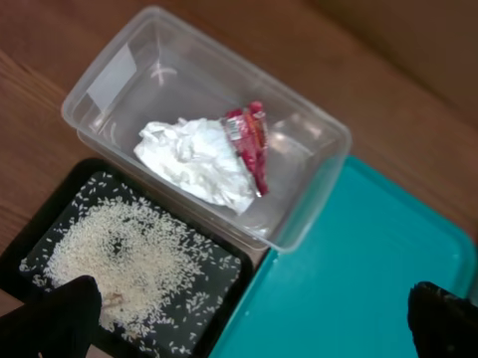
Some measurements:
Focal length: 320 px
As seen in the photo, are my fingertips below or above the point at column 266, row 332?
above
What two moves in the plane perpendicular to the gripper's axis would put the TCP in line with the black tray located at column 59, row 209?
0.263 m left, 0.151 m down
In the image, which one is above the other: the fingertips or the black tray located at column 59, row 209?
the black tray located at column 59, row 209
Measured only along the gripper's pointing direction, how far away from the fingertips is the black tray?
0.296 m
